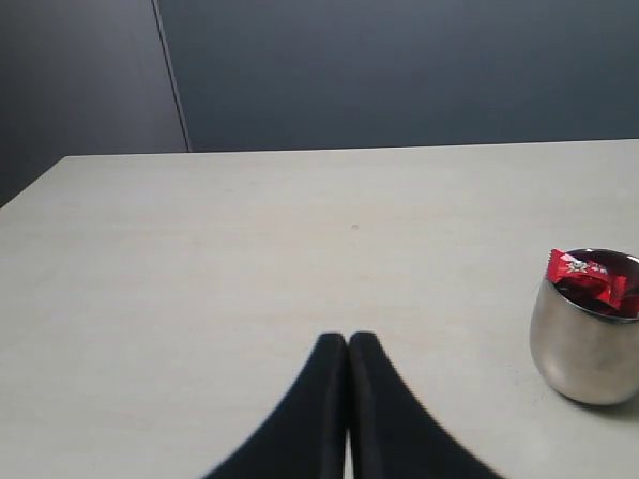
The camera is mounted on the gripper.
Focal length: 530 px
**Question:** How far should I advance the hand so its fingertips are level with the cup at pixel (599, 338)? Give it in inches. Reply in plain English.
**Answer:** Looking down the gripper's axis, the fingertips are behind the cup at pixel (599, 338) by 6 in.

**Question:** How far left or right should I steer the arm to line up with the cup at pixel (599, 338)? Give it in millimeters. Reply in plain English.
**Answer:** For the fingers to line up with the cup at pixel (599, 338), the hand should shift 144 mm to the right.

